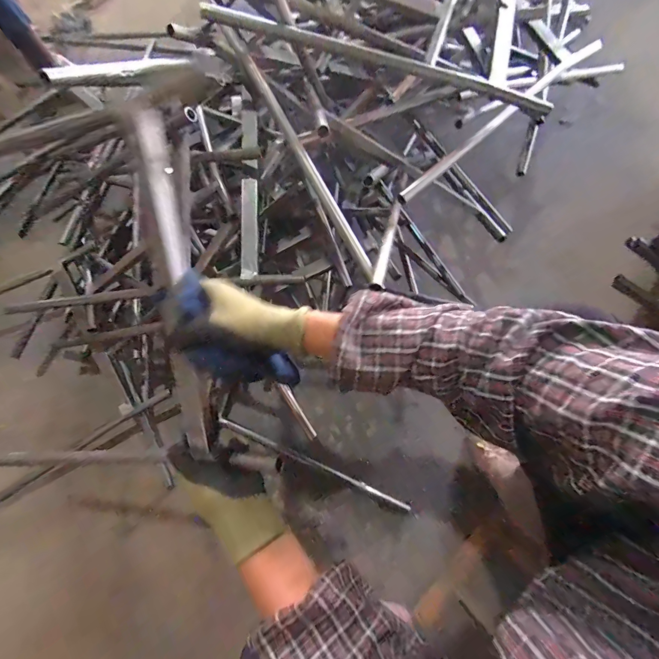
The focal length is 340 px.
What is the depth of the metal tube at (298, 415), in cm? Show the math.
Edges: (280, 384), (313, 441)
Actual size ~ 13.3 cm
Size in pixels = sqrt((313 - 280)**2 + (441 - 384)**2) = 66 px
Distance from the camera = focal length * actual size / size in pixels = 340 * 13.3 / 66 = 68.5 cm
